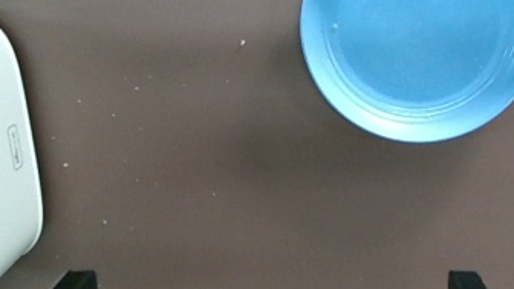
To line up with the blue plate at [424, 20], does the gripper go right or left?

Right.

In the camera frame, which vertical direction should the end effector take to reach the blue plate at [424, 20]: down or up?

Up.

